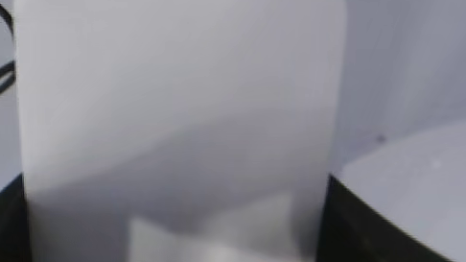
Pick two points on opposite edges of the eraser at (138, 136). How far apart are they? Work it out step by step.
True span ≈ 6.0 cm
Opposite edges: (20, 136), (332, 136)
Span in pixels = 332 - 20 = 312 px
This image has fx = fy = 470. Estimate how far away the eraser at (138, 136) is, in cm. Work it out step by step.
Distance from the camera = focal length × true span / span in pixels = 470 × 6.0 / 312 = 9.0 cm
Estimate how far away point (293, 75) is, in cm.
8.6
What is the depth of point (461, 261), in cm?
15.1
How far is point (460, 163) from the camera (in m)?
0.142
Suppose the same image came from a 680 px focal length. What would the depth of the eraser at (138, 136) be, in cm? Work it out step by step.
Distance from the camera = focal length × true span / span in pixels = 680 × 6.0 / 312 = 13.1 cm
